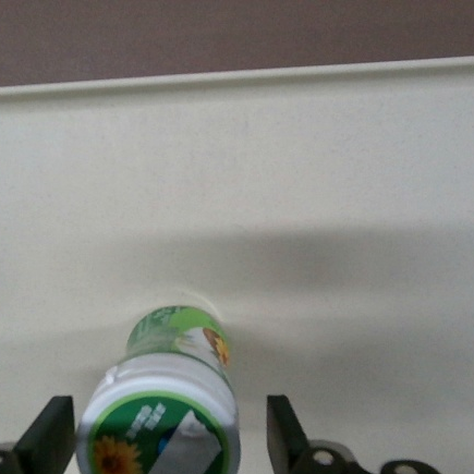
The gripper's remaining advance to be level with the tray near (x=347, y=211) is 2.2 inches.
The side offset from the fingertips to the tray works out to 3.2 inches to the right.
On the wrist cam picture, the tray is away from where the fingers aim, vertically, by 2.8 inches up.
